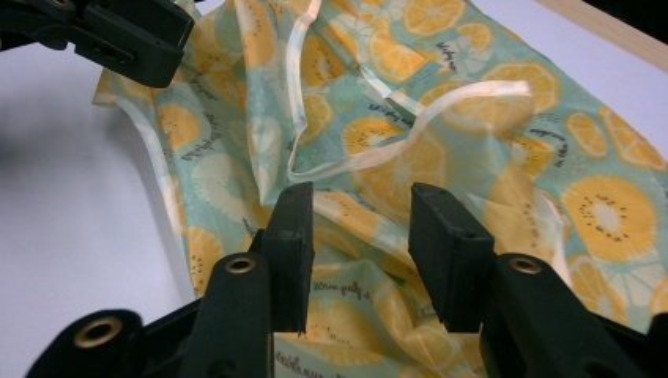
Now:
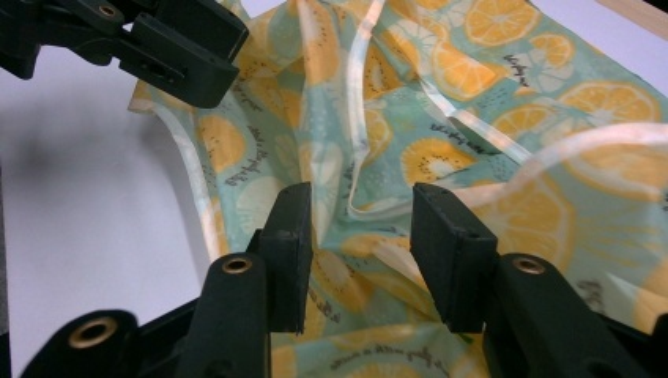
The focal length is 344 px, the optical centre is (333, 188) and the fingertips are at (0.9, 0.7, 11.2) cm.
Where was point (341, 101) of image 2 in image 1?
[278, 83]
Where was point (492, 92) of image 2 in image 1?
[420, 73]
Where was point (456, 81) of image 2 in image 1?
[390, 66]
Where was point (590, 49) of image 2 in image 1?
[506, 34]
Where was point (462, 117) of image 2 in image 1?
[395, 97]
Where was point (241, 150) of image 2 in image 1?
[196, 132]
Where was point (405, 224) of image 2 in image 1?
[339, 184]
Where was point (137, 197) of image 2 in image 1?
[105, 184]
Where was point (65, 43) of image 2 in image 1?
[24, 29]
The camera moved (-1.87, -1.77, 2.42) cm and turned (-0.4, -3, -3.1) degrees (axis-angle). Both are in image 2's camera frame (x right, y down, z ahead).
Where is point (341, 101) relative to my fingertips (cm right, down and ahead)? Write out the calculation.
In image 1: (278, 83)
Lens distortion: small
With the camera's turn undone = (278, 83) rotated by (0.4, 3, 3.1) degrees = (302, 79)
Shift in x = 302 − 341 = -39 px
Pixels from centre = 302 − 333 = -31 px
Depth = (focal length × move right − pixels from centre × move ahead) ÷ shift = (344 × (-1.87) − (-31) × 2.42) ÷ (-39) = (-643.28 − (-75.02)) ÷ (-39) = -568.26 ÷ (-39) = 14.6 cm
Right of the camera = (x − centre x) × depth ÷ focal length = (341 − 333) × 14.6 ÷ 344 = 0.3 cm
Down from the camera = (y − centre y) × depth ÷ focal length = (101 − 188) × 14.6 ÷ 344 = -3.7 cm
From the fingertips = (right, down, depth) − fingertips = (0.3, -3.7, 14.6) − (0.9, 0.7, 11.2) = (-0.6, -4.4, 3.4) cm
Is that point where the fingertips would close? no
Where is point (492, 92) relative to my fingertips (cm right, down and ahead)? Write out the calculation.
In image 1: (420, 73)
Lens distortion: small
With the camera's turn undone = (420, 73) rotated by (0.4, 3, 3.1) degrees = (446, 74)
Shift in x = 446 − 492 = -46 px
Pixels from centre = 446 − 333 = 113 px
Depth = (focal length × move right − pixels from centre × move ahead) ÷ shift = (344 × (-1.87) − 113 × 2.42) ÷ (-46) = (-643.28 − 273.46) ÷ (-46) = -916.74 ÷ (-46) = 19.9 cm
Right of the camera = (x − centre x) × depth ÷ focal length = (492 − 333) × 19.9 ÷ 344 = 9.2 cm
Down from the camera = (y − centre y) × depth ÷ focal length = (92 − 188) × 19.9 ÷ 344 = -5.6 cm
From the fingertips = (right, down, depth) − fingertips = (9.2, -5.6, 19.9) − (0.9, 0.7, 11.2) = (8.3, -6.3, 8.7) cm
Is that point where the fingertips would close? no
